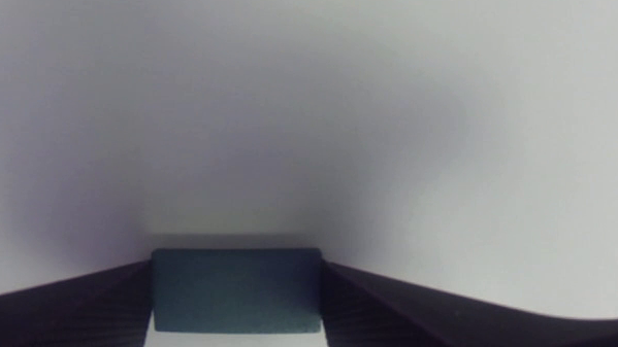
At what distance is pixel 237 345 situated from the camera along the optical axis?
0.119 metres

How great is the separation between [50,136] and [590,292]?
16.8cm

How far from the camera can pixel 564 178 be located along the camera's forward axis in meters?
0.127

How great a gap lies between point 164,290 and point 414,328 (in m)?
0.090

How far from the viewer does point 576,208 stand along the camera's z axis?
0.127 meters

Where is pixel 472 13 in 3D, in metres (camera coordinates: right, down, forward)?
(0.047, -0.044, 0.123)

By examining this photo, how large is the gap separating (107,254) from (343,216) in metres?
0.062

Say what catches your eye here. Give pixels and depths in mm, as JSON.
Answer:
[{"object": "green brick", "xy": [233, 288], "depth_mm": 142}]

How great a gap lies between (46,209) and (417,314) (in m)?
0.097

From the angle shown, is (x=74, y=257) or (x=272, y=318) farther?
(x=272, y=318)

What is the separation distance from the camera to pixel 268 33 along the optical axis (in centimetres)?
11.8

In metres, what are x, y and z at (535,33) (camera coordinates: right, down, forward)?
(0.069, -0.040, 0.125)

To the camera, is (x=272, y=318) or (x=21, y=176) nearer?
(x=21, y=176)

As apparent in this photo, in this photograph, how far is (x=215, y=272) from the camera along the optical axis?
0.141 meters

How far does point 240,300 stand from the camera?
14.2 cm

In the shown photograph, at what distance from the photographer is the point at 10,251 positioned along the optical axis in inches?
4.43

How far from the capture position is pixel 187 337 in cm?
11.7
